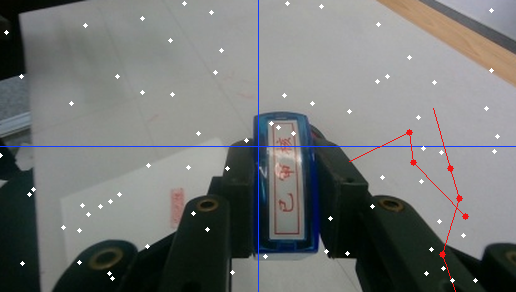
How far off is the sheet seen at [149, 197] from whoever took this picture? It's about 237 millimeters away.
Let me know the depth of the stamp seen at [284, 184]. Approximately 87 millimeters.
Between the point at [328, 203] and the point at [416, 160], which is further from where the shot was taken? The point at [416, 160] sits farther back.
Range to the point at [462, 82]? It's roughly 324 millimeters from the lens.
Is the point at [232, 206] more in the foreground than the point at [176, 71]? Yes
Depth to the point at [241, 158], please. Maybe 90 millimeters.
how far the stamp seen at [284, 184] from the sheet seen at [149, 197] Just about 185 millimeters.
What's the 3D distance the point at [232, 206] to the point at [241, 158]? About 19 millimeters, straight-line.
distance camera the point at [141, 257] 62 millimeters, roughly.
